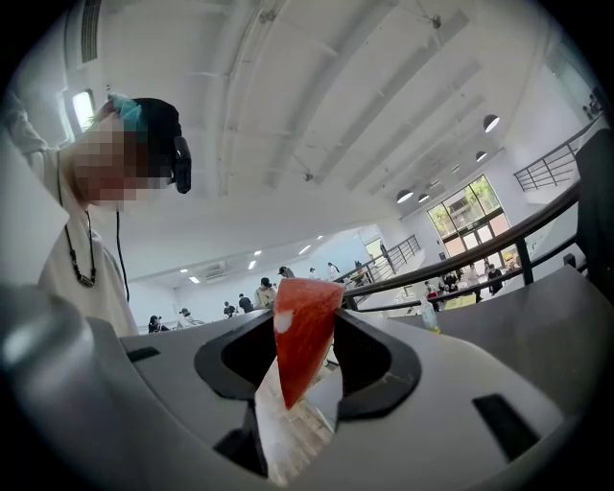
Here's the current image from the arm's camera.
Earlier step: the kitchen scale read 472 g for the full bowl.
1. So how far away from us is the red flesh at (303, 325) in this picture in feet?
Its depth is about 0.3 feet.
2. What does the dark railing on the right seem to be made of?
It seems to be made of metal.
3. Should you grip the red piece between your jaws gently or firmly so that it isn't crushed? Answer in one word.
Gently
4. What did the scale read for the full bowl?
472 g
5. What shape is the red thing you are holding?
A wedge tapering to a point
6. Camera distance of pixel (355, 308) in feet?
About 4.6 feet from the camera.
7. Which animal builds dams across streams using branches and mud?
Beavers build dams across streams using branches and mud.
8. At what distance from the camera does pixel (234, 192) appear in feet?
The depth is 9.4 feet.
